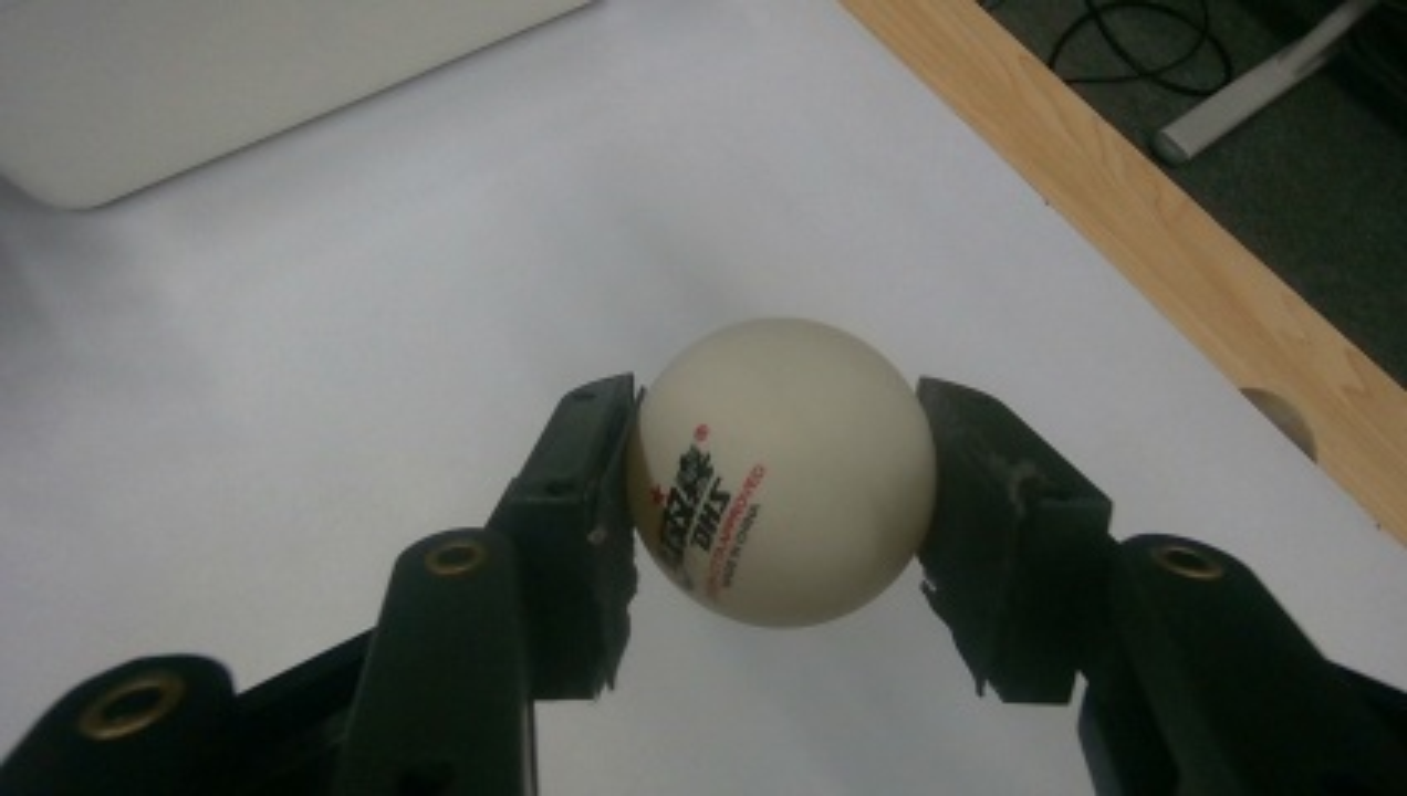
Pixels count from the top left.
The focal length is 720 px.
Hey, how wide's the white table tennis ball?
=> I'd estimate 3.8 centimetres.
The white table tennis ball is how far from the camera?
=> 8.1 centimetres, roughly.
